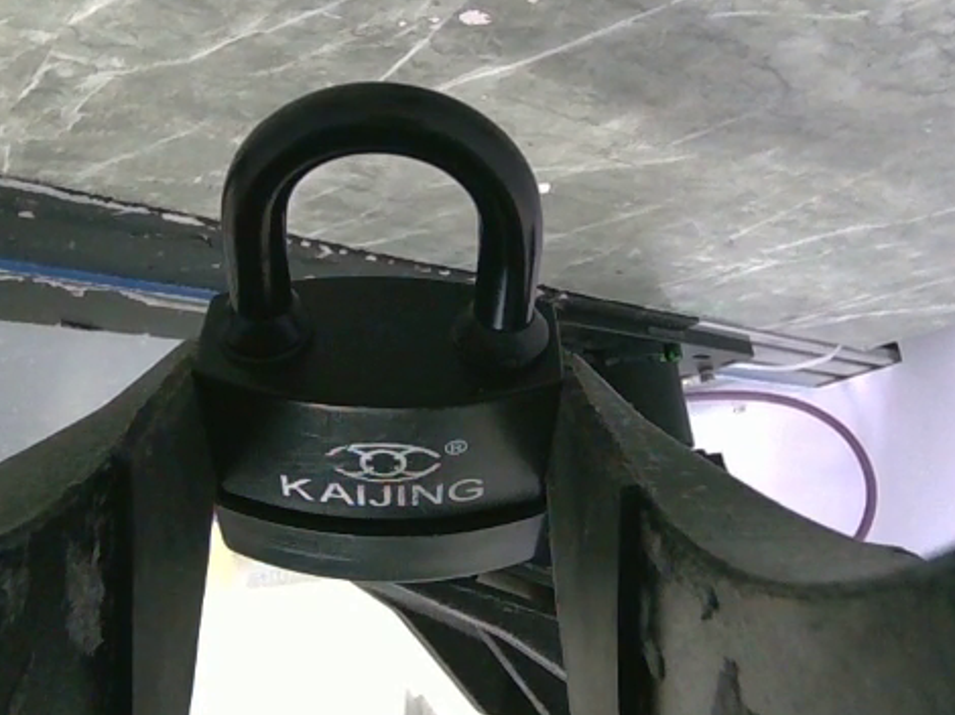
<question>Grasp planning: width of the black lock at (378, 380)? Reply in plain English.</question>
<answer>To fit around the black lock at (378, 380), the fingers should spread 2.0 inches.</answer>
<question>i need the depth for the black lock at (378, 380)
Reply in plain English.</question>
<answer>Seen from the camera, the black lock at (378, 380) lies at a depth of 4.7 inches.</answer>
